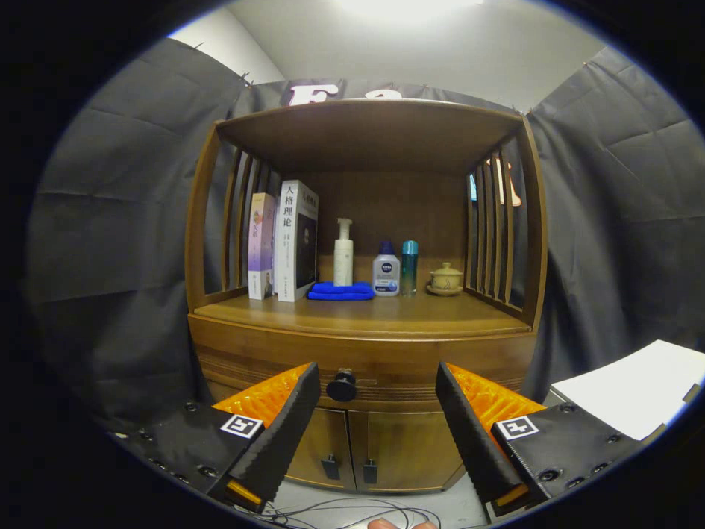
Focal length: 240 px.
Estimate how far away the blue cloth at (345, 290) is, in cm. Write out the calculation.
Actual span ≈ 12.9 cm
Endpoints: (309, 290), (372, 290)
Span in the image = 372 - 309 = 63 px
Distance from the camera = focal length × actual span / span in the image = 240 × 12.9 / 63 = 49.1 cm
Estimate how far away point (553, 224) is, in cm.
92.2
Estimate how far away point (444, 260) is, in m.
0.651
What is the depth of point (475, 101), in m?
1.050
